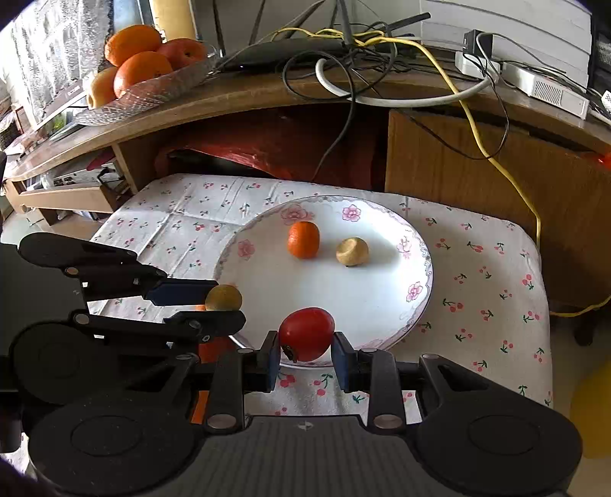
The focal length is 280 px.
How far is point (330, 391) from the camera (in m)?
0.19
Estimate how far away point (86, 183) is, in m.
0.38
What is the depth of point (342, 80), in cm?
23.0
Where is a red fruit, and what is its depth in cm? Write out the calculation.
Location: (306, 333)
Edge pixels: (306, 308), (307, 361)
Size in pixels = √((307 - 306)² + (361 - 308)²) = 53 px
Physical size ≈ 2.7 cm
Depth = focal length × physical size / size in pixels = 280 × 2.7 / 53 = 14.3 cm
